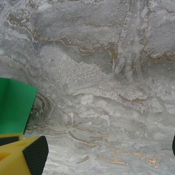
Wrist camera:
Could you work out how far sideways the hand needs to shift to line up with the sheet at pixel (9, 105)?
Left 20.8 cm.
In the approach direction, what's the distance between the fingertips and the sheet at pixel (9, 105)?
18.4 cm.
